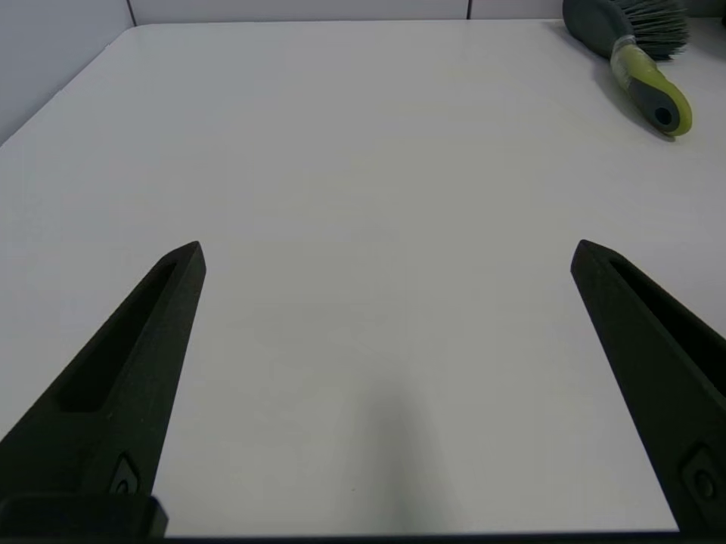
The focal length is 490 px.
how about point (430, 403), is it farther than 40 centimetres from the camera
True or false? false
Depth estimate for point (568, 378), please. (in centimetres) Approximately 21.1 centimetres.
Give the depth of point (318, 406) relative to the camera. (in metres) Approximately 0.203 metres.
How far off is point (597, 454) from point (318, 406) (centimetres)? 11.1 centimetres or so.
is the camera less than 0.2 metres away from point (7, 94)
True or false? false
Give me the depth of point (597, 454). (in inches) Its depth is about 7.3 inches.
